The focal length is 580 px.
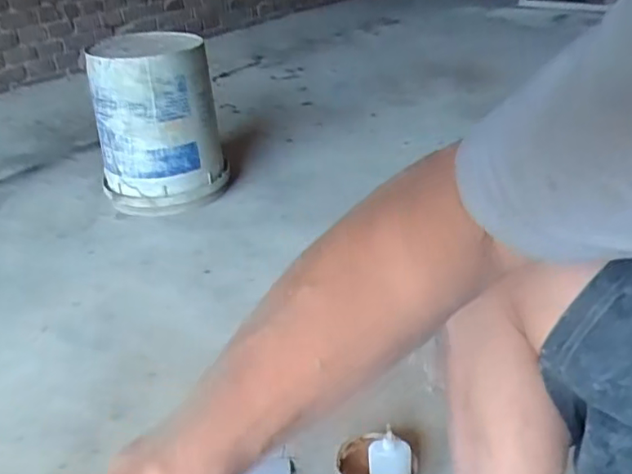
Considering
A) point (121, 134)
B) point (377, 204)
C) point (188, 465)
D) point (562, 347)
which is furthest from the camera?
point (121, 134)

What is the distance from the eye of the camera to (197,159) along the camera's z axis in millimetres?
1318

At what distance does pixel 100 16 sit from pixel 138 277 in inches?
63.49

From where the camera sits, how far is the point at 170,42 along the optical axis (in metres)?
1.35

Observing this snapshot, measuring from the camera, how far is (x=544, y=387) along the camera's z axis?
1.465 feet

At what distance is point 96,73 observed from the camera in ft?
4.00

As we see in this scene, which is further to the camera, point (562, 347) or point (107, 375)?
point (107, 375)

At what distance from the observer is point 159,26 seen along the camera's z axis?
2.57 meters

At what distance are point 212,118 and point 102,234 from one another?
14.20 inches

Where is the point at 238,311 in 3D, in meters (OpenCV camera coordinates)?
(-0.141, 0.135, 1.043)

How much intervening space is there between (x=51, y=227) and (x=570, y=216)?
1278 mm

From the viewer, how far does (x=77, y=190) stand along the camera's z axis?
1.51m

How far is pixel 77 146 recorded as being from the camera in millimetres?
1700

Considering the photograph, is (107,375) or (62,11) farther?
(62,11)

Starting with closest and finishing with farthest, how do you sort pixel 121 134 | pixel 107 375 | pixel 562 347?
pixel 562 347 → pixel 107 375 → pixel 121 134

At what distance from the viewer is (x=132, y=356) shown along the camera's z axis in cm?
95.1

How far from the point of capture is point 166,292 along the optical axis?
1092mm

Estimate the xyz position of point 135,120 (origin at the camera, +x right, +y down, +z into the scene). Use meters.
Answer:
(-0.388, -0.251, 1.241)

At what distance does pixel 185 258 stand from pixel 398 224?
952 millimetres

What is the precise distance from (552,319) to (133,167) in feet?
3.46

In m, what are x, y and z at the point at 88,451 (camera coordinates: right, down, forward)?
(-0.311, 0.293, 0.788)

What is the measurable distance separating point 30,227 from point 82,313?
38.4 cm

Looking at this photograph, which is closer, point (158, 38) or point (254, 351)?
point (254, 351)
